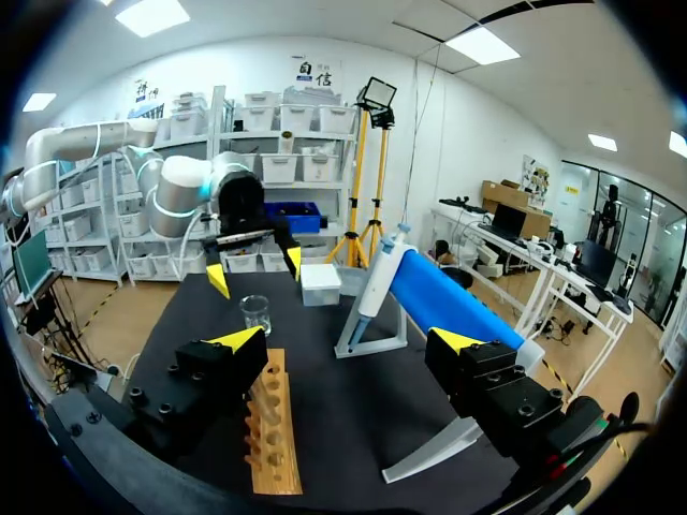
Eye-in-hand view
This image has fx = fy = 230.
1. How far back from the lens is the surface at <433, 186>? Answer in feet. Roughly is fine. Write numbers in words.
Nine feet
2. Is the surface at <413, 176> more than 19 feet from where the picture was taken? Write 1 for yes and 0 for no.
0
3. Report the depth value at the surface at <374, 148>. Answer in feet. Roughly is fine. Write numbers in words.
Seven feet
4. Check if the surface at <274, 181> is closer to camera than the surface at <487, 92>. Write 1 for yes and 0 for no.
1
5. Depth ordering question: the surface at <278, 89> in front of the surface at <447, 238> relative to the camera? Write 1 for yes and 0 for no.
1
